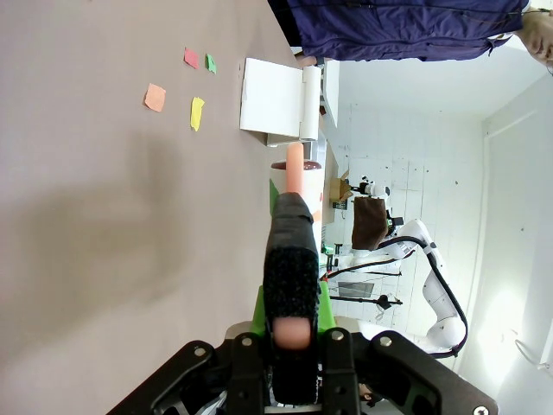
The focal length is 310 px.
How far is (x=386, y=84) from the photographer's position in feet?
11.17

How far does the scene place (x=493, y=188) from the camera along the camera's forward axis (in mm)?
3348

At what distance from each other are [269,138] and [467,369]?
431.5cm

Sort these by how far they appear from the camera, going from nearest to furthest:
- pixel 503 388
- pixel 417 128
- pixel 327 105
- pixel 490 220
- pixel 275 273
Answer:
pixel 275 273 → pixel 327 105 → pixel 503 388 → pixel 490 220 → pixel 417 128

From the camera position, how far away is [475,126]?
3653mm

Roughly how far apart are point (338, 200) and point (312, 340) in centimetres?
284.1

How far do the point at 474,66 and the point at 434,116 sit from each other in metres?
1.54

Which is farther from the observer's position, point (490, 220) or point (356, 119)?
point (356, 119)

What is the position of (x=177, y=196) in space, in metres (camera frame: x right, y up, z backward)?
(-0.095, 0.024, -0.269)

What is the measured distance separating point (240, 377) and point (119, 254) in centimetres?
15.6

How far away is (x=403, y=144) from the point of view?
4.08 metres

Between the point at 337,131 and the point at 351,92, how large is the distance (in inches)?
25.87

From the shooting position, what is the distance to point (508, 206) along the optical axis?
9.552ft

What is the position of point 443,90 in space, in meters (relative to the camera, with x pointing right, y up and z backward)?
(1.864, 1.544, -3.073)

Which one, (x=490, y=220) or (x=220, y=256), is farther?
(x=490, y=220)

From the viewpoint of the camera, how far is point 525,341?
210.0cm

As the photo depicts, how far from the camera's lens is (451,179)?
3.87 m

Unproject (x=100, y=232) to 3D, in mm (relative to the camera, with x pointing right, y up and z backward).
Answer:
(-120, -6, -182)

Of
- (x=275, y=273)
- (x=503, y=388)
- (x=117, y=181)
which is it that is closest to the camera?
(x=275, y=273)

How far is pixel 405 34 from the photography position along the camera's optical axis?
0.63 meters

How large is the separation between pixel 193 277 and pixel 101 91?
0.659ft

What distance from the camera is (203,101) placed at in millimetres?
292

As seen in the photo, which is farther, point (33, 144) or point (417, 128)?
point (417, 128)
